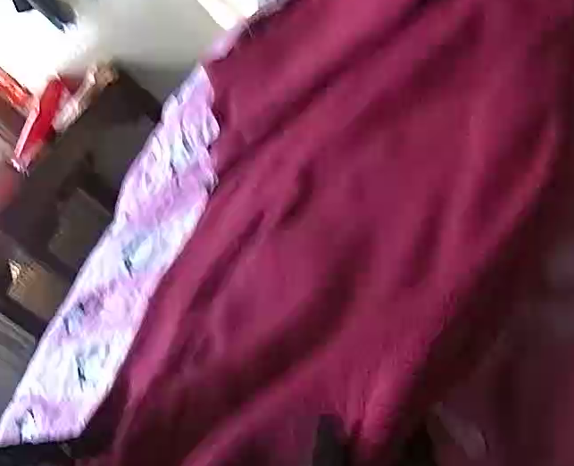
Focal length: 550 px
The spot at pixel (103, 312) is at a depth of 0.547 metres.
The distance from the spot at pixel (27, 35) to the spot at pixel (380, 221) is 2.489 metres.
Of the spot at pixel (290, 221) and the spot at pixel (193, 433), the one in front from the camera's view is the spot at pixel (193, 433).
